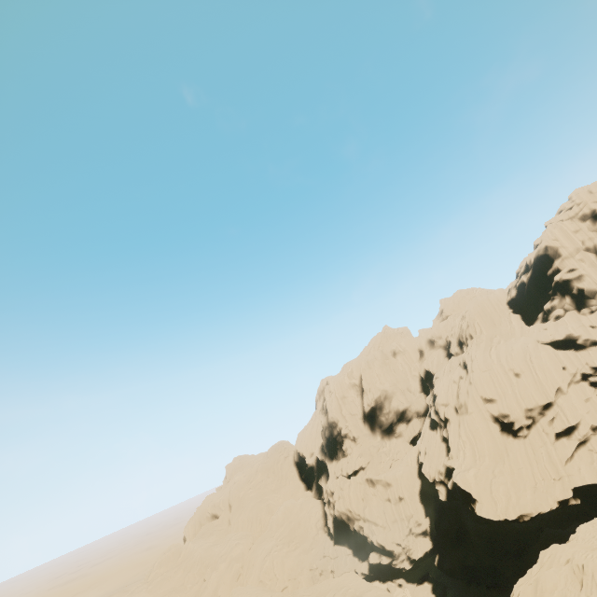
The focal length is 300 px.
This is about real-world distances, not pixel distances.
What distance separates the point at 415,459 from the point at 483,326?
97.5 feet

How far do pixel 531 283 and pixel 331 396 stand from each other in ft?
152

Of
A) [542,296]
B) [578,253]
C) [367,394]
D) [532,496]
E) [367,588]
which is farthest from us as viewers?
[367,394]

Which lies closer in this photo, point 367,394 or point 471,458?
point 471,458

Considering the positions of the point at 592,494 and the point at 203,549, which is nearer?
the point at 592,494

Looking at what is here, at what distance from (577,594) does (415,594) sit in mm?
45892

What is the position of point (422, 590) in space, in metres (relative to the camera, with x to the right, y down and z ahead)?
(21.36, 50.55, 51.59)

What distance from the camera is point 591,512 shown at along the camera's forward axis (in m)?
39.9

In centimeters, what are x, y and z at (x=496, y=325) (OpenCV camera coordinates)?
(3841, 515, 5784)

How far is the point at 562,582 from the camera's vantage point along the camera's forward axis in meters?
20.4

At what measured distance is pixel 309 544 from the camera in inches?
2594

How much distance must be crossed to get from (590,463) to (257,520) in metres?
69.1

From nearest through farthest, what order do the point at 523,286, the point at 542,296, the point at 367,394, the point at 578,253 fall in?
the point at 578,253 → the point at 542,296 → the point at 523,286 → the point at 367,394

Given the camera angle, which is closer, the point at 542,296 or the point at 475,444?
the point at 475,444

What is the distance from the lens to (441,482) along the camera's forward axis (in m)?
49.2

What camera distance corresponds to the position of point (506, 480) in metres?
40.7

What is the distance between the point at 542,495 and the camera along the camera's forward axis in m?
38.1

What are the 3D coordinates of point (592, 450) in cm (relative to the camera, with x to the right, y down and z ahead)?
(4058, 2090, 4116)

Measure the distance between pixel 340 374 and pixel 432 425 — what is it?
21696 millimetres

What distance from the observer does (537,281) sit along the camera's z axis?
175 ft

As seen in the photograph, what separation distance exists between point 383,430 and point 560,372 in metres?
37.9

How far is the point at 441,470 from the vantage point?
4909cm

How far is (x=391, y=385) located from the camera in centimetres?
6900
